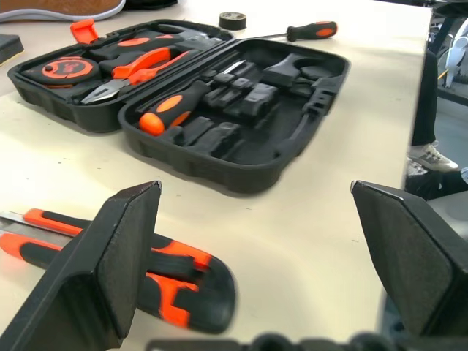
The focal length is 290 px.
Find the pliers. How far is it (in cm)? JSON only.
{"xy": [189, 289], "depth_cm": 13.6}
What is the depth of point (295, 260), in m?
0.164
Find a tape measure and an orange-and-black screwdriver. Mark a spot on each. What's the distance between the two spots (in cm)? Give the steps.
Tape measure: pixel (231, 21), depth ≈ 48.4 cm
Orange-and-black screwdriver: pixel (171, 111), depth ≈ 23.4 cm
Difference across the image ≈ 21.5 cm
Depth difference = 48.4 - 23.4 = 25.0 cm
Straight-line distance = sqrt(difference across the image^2 + depth difference^2) = sqrt(21.5^2 + 25.0^2) = 33.0 cm
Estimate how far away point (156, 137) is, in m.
0.209
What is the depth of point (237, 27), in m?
0.490
